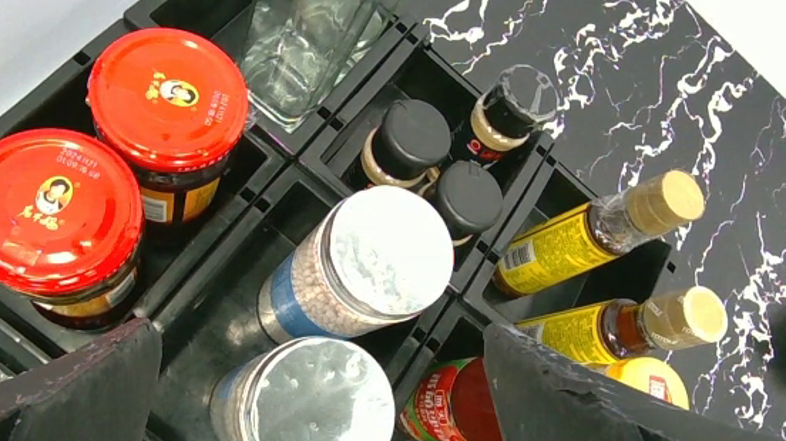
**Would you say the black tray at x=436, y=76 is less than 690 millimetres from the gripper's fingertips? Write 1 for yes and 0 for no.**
1

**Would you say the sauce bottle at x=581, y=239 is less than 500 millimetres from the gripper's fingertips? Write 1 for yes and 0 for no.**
1

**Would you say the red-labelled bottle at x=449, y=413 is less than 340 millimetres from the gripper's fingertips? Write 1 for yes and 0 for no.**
1

